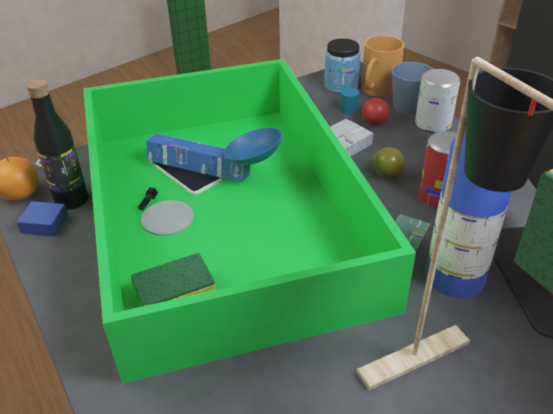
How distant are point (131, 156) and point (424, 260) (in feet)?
1.96

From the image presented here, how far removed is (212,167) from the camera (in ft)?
3.56

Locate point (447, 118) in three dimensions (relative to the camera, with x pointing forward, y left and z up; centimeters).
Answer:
(119.4, -34.3, 17.8)

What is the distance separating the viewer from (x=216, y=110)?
123.8 centimetres

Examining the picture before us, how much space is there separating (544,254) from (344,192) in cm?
52.2

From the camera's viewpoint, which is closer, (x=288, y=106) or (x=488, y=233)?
(x=488, y=233)

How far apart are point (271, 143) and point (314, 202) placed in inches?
5.20

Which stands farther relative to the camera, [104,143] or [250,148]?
[104,143]

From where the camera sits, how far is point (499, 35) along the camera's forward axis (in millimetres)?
2353

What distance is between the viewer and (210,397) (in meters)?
0.75

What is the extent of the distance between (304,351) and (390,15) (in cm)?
200.1

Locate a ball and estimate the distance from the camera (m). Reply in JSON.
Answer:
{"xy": [389, 162], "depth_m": 1.061}

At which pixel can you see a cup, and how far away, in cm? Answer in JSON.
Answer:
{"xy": [505, 132], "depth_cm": 49.9}

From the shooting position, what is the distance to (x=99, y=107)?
1160 millimetres

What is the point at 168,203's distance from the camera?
3.431 feet

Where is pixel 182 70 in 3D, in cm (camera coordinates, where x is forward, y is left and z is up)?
(306.3, 48.3, 70.5)

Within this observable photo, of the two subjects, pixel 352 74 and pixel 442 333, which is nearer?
pixel 442 333

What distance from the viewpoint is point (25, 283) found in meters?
0.91

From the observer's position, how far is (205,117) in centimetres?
124.0
